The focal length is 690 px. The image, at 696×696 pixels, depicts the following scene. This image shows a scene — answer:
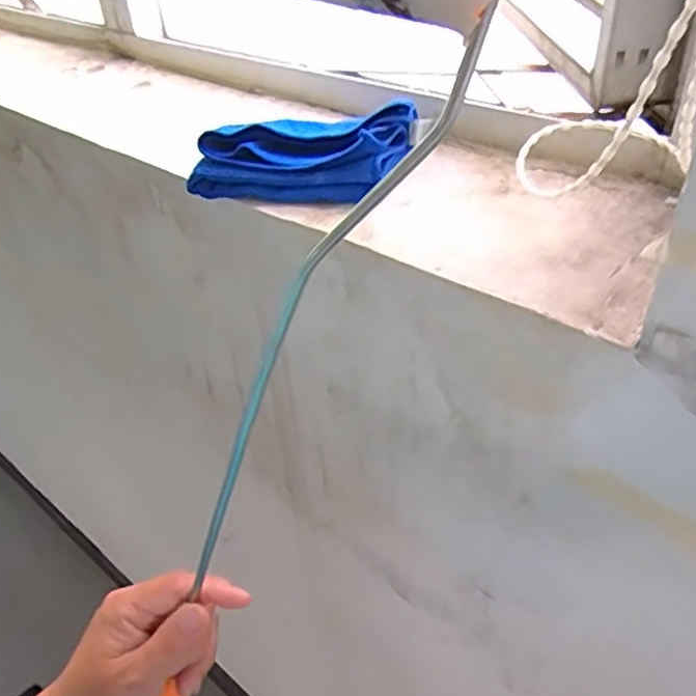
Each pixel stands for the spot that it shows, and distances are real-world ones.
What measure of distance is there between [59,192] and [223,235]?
278mm

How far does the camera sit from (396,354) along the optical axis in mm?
436

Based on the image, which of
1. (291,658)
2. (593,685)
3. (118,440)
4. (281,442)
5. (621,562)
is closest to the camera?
(621,562)

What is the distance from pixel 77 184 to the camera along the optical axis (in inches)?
24.93

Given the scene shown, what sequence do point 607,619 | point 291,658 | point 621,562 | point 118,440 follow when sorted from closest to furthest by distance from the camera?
1. point 621,562
2. point 607,619
3. point 291,658
4. point 118,440

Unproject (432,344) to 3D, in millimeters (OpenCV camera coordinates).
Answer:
(50, -2, 411)

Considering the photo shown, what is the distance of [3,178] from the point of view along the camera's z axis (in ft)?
2.419

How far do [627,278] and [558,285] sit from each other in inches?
1.31

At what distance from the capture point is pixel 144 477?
1.776 m

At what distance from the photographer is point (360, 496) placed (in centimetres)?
56.5

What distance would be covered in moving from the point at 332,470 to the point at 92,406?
121.7 cm

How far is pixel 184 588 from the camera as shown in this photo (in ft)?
1.206

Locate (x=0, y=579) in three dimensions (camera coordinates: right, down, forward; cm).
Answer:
(-106.6, 71.0, 206.6)

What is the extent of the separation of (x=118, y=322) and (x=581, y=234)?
120.1 cm

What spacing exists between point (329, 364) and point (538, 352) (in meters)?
0.178

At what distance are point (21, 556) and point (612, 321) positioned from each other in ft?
6.926

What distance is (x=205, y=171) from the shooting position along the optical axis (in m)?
0.458

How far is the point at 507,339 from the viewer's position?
365 mm

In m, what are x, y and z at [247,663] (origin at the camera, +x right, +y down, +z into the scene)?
(-0.147, 0.459, 0.997)

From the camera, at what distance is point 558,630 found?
493mm

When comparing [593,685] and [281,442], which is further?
[281,442]

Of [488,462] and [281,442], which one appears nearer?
[488,462]

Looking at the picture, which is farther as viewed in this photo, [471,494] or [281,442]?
[281,442]
